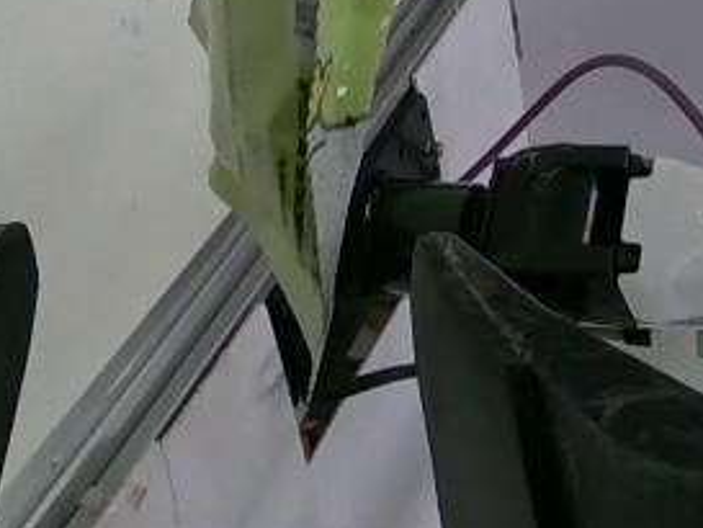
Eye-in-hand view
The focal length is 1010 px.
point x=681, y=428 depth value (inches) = 3.2
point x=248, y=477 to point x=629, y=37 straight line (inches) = 18.1
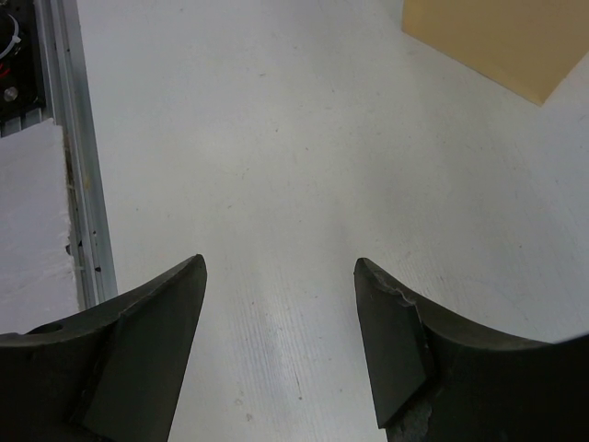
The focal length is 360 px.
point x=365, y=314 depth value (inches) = 5.2
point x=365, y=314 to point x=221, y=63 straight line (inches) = 13.8
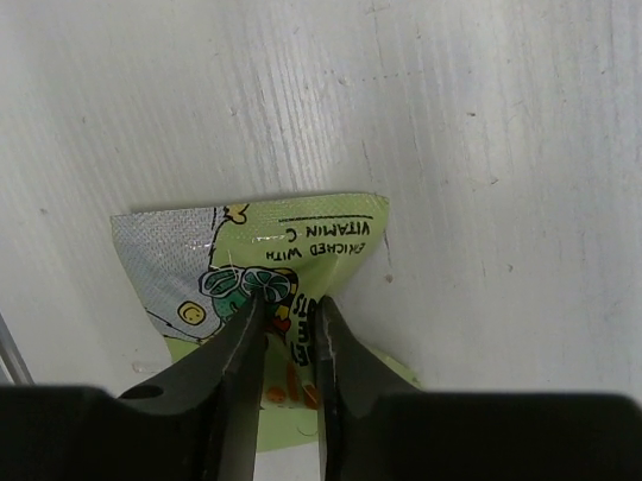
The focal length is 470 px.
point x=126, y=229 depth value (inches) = 5.8
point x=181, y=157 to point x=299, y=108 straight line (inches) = 1.6
